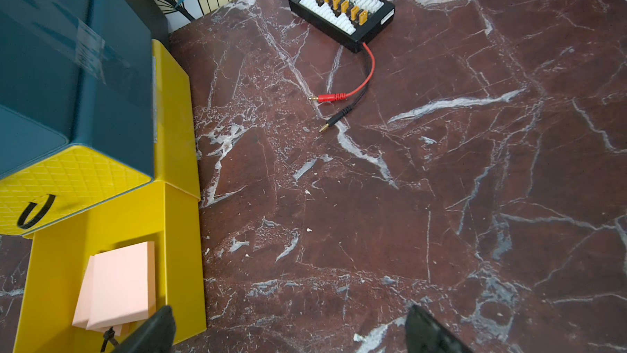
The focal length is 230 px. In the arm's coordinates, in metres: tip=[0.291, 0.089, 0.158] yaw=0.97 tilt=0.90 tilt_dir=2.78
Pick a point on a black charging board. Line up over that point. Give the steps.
Black charging board: pixel (380, 18)
Going straight down, the gripper lands at: (332, 302)
Offset right in the picture ≈ 0.082 m
Offset up in the picture ≈ 0.303 m
Picture right, in the arm's axes = (cos(yaw), sin(yaw)) = (cos(0.97), sin(0.97)) = (0.565, 0.825)
Picture up, in the arm's axes = (-sin(yaw), cos(yaw)) = (-0.825, 0.565)
Move = offset right × picture right + offset up × picture up = 0.082 × (0.565, 0.825) + 0.303 × (-0.825, 0.565) = (-0.204, 0.239) m
Goal = tip + move = (0.291, 0.089) + (-0.204, 0.239) = (0.087, 0.328) m
Distance to move = √((-0.204)² + 0.239²) = 0.314 m
Already lined up (within 0.02 m)? 0.314 ≥ 0.02, so no
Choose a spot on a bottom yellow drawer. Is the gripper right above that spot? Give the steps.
Bottom yellow drawer: pixel (154, 213)
Going straight down, the gripper lands at: (332, 302)
Offset right in the picture ≈ -0.227 m
Offset up in the picture ≈ 0.094 m
Picture right, in the arm's axes = (cos(yaw), sin(yaw)) = (cos(0.97), sin(0.97)) = (0.565, 0.825)
Picture up, in the arm's axes = (-sin(yaw), cos(yaw)) = (-0.825, 0.565)
Move = offset right × picture right + offset up × picture up = -0.227 × (0.565, 0.825) + 0.094 × (-0.825, 0.565) = (-0.206, -0.134) m
Goal = tip + move = (0.291, 0.089) + (-0.206, -0.134) = (0.085, -0.045) m
Distance to move = √((-0.206)² + (-0.134)²) = 0.246 m
Lined up (within 0.02 m)? 0.246 ≥ 0.02, so no
